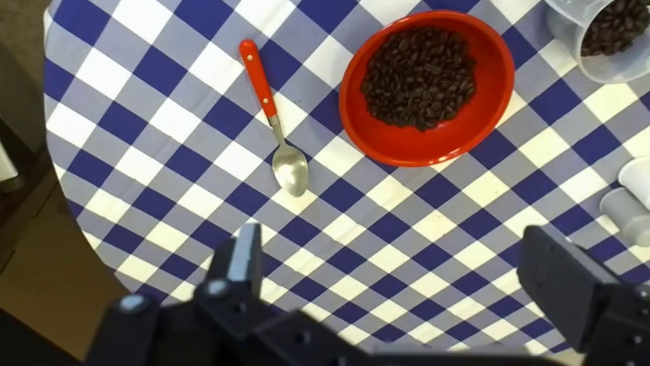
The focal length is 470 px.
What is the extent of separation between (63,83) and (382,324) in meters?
0.556

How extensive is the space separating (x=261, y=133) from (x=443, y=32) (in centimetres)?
21.6

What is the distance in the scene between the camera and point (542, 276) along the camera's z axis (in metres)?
0.149

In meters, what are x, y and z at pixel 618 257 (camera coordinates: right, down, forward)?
(0.400, 0.102, 0.668)

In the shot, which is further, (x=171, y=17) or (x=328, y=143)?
(x=328, y=143)

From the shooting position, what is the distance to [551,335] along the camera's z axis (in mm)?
772

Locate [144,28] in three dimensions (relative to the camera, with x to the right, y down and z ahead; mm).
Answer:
(-175, -150, 449)

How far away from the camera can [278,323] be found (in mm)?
93

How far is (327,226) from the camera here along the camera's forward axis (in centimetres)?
61.8

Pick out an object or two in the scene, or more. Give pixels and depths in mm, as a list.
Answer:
- grey shaker (630, 215): 556 mm
- red bowl (490, 116): 475 mm
- spoon (281, 139): 529 mm

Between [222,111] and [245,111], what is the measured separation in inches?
0.99

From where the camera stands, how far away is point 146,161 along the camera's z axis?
0.544m

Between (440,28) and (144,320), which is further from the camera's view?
(440,28)

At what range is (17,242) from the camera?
101.5cm

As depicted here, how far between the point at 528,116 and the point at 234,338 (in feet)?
1.657

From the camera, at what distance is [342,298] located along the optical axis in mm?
702

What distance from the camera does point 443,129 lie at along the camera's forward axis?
1.674ft

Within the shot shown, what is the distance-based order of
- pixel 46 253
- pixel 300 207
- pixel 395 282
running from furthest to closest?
1. pixel 46 253
2. pixel 395 282
3. pixel 300 207
